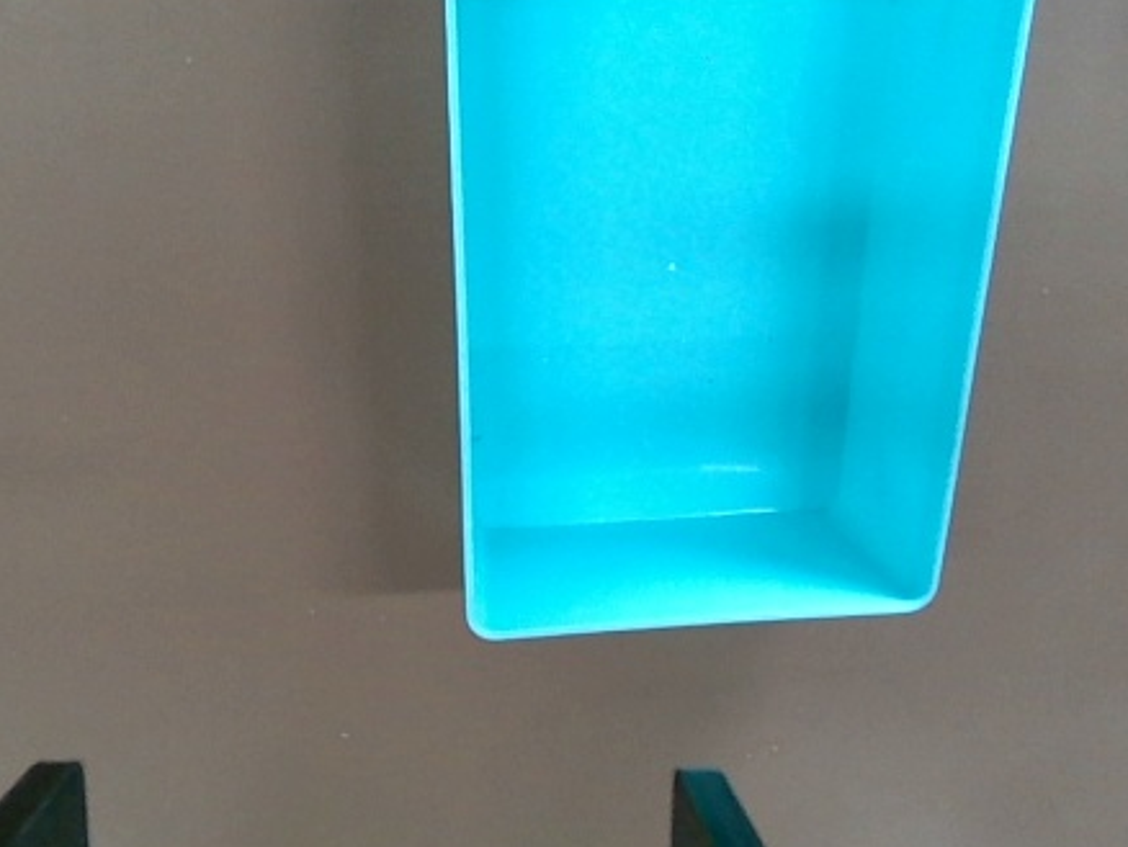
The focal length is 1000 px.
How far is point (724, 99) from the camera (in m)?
0.510
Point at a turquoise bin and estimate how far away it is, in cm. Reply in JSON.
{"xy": [732, 135], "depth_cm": 51.7}
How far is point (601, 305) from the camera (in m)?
0.546
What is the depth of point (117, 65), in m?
0.486
